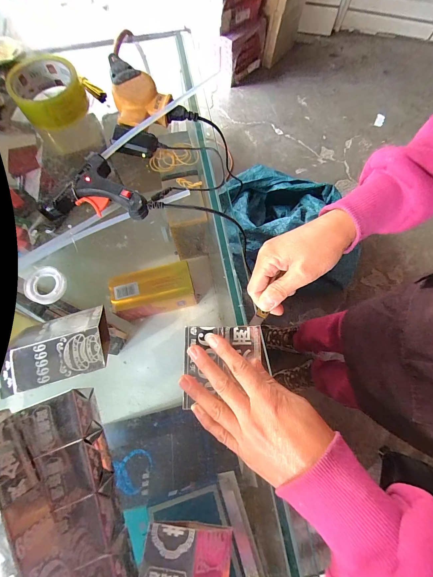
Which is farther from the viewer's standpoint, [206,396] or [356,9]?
[356,9]

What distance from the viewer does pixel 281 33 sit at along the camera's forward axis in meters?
1.372

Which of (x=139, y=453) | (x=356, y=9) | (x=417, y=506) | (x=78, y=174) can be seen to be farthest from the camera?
(x=356, y=9)

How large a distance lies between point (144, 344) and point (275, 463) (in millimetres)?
348

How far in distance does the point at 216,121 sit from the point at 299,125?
1.541ft

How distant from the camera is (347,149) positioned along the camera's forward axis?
143.4 centimetres

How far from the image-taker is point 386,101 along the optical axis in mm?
1519

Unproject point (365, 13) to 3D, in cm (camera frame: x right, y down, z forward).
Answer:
(83.2, -153.2, 149.2)

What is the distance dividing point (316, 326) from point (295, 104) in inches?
54.05

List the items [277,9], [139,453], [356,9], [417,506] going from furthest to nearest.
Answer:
[356,9] → [277,9] → [139,453] → [417,506]

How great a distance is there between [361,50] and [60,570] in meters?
2.340

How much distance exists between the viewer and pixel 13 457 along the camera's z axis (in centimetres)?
19.3

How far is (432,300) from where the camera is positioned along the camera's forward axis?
16.72 inches

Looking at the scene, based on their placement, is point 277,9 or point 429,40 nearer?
point 277,9

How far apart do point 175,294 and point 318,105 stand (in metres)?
1.616

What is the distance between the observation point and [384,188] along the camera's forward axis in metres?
0.243

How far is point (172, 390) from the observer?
0.480 meters

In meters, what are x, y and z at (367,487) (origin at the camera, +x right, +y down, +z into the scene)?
(0.110, 0.146, 0.186)

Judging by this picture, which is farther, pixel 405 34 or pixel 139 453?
pixel 405 34

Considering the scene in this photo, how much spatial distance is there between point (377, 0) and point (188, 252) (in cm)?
193.1

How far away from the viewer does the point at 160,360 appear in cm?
49.5

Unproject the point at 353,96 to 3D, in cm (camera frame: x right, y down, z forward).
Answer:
(78.4, -110.1, 152.0)

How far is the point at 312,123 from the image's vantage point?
1475mm
